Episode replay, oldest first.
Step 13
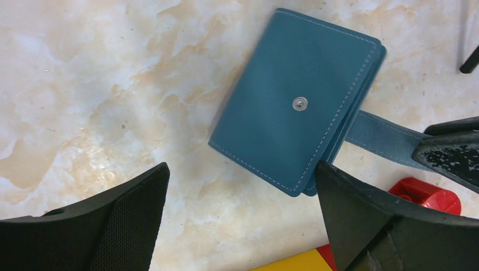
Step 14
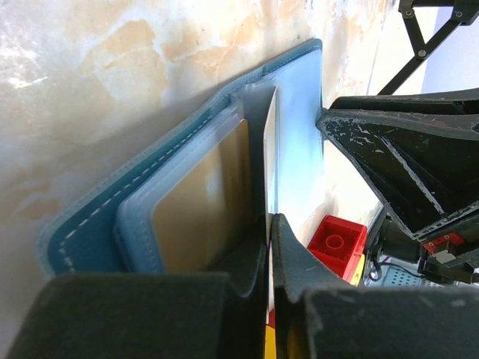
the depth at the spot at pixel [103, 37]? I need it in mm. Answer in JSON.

{"answer_mm": 77}

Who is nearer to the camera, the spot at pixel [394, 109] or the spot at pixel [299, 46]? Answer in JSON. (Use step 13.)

{"answer": "spot at pixel [299, 46]"}

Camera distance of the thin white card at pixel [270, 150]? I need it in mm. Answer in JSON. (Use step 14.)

{"answer_mm": 135}

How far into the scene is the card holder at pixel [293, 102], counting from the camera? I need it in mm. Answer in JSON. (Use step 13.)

{"answer_mm": 150}

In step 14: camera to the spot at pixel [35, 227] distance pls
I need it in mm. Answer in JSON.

{"answer_mm": 75}

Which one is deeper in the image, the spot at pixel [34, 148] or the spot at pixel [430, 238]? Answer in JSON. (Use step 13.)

{"answer": "spot at pixel [34, 148]"}

